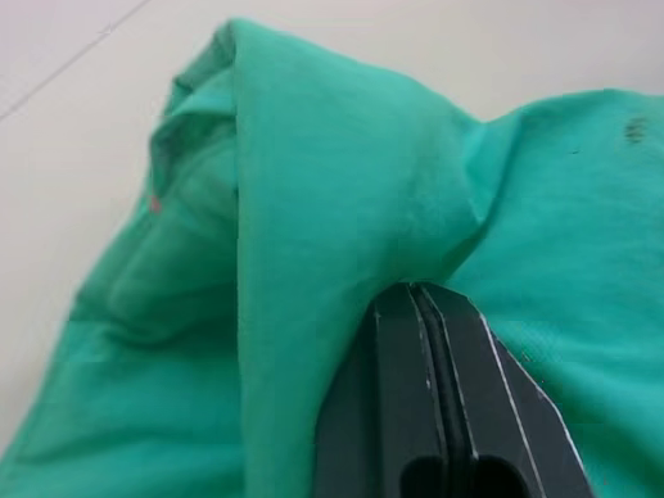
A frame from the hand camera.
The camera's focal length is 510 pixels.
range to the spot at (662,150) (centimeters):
10.7
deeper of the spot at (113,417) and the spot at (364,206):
spot at (113,417)
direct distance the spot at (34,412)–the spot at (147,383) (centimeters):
2.6
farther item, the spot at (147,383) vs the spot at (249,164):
spot at (147,383)
